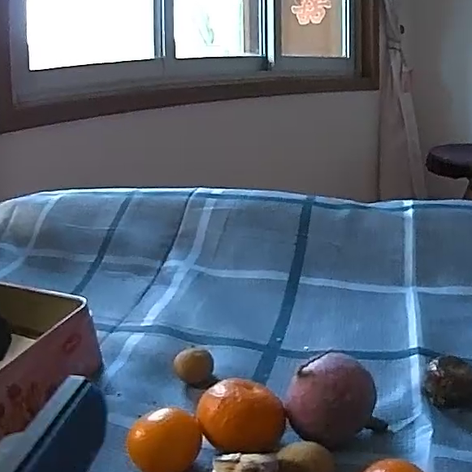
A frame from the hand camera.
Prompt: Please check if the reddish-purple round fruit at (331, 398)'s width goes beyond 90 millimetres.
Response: nope

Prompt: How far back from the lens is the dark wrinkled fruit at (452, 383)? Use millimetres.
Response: ~279 millimetres

